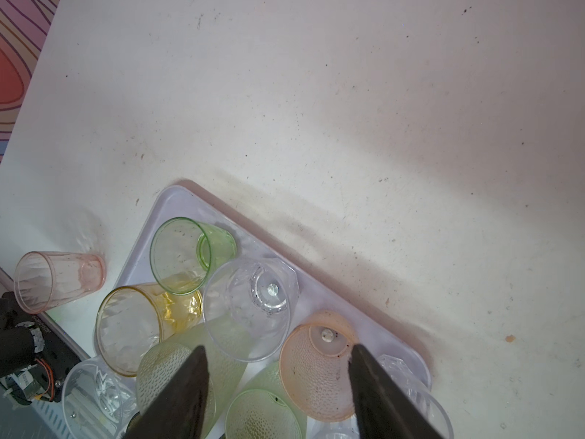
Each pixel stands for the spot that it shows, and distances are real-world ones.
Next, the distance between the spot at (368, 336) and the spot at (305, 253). 10.7 cm.
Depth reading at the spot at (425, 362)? 26.5 cm.
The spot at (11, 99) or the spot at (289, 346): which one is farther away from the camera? The spot at (11, 99).
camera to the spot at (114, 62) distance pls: 37.6 cm.
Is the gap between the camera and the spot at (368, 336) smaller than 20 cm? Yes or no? No.
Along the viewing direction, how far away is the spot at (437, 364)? 26.3 cm.
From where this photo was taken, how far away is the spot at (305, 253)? 29.8 cm.
